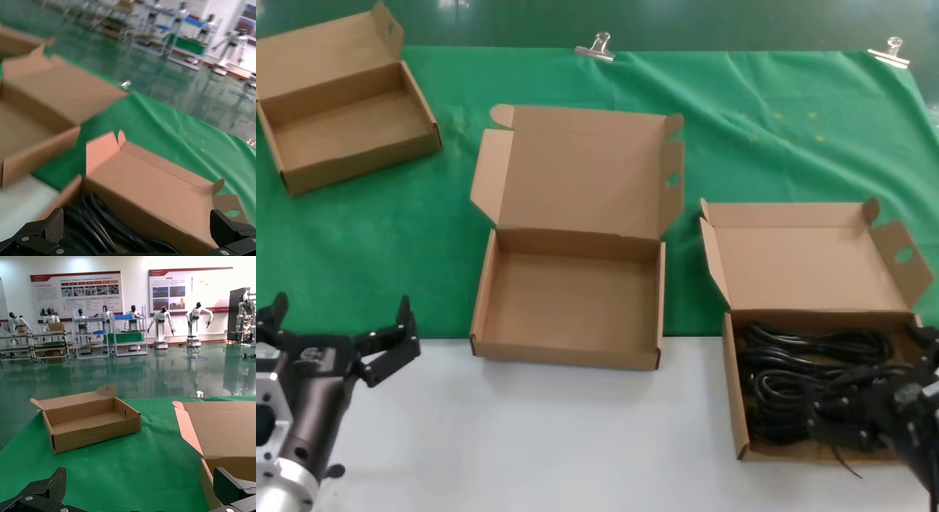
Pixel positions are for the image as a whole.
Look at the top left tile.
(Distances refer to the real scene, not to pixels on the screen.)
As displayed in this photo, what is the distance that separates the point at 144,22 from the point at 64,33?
1876mm

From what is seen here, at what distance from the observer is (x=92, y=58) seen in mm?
3303

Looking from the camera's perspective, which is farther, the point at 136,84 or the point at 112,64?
the point at 112,64

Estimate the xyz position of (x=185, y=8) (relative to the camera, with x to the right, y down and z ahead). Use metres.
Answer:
(1.273, -2.634, 4.553)

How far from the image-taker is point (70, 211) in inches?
10.84

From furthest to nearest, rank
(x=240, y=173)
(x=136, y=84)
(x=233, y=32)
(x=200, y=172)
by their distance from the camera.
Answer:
(x=233, y=32) → (x=136, y=84) → (x=240, y=173) → (x=200, y=172)

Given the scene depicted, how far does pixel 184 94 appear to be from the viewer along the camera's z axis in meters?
3.331

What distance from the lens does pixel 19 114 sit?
0.489m

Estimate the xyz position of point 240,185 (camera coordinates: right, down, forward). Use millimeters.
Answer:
(304, 156, 555)

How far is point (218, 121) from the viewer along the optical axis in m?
2.820

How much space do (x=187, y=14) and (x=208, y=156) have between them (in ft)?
15.755

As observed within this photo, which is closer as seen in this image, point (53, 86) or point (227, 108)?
point (53, 86)

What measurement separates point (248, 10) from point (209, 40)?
96.9cm

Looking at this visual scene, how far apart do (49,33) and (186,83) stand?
2.646 meters

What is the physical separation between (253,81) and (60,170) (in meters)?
5.024

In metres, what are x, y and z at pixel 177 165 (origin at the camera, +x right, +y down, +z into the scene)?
(0.125, 0.096, 0.530)

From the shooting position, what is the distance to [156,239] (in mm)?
316

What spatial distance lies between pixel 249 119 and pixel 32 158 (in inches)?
146.90

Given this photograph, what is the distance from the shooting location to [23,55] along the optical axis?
26.99 inches

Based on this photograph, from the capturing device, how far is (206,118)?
109.15 inches

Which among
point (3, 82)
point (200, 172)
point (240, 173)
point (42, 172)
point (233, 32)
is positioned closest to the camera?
point (42, 172)

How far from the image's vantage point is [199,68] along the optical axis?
15.979 ft

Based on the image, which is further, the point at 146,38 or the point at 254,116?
the point at 146,38
